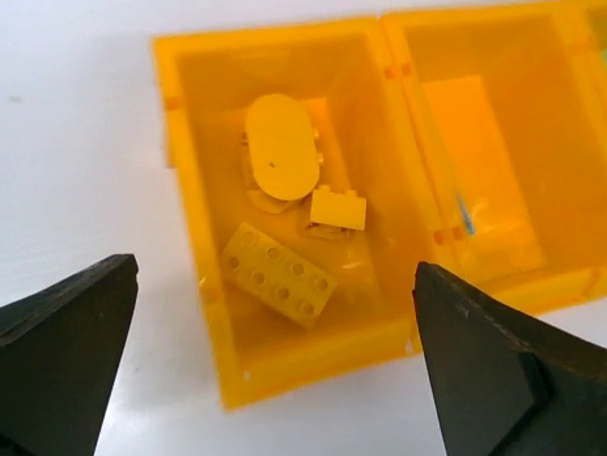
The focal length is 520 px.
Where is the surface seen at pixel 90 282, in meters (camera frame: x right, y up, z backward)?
(-0.050, -0.013, -0.120)

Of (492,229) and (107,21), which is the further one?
(492,229)

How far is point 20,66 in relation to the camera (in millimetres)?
289

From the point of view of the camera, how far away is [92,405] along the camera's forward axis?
0.392 feet

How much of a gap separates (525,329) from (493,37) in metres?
0.255

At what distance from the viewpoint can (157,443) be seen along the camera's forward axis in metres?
0.263

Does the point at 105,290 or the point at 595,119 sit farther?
the point at 595,119

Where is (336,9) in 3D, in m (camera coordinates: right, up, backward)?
(0.023, 0.149, -0.346)

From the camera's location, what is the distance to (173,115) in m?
0.223

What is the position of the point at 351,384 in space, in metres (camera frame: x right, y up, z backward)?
(0.027, -0.088, -0.292)

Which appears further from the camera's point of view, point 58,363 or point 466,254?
point 466,254

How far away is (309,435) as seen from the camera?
0.280m

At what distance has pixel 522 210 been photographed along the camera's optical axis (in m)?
0.342

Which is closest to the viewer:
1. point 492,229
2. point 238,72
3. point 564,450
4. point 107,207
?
point 564,450

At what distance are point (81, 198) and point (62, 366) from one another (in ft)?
0.646

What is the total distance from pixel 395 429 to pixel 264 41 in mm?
220

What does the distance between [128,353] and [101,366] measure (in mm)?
153

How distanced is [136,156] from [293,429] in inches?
6.91

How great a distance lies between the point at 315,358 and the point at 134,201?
0.133m

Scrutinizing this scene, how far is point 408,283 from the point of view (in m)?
0.273

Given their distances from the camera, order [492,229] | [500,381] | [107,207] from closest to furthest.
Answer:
[500,381]
[107,207]
[492,229]

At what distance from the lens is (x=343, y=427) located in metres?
0.285

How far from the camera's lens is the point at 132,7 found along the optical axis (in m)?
0.313
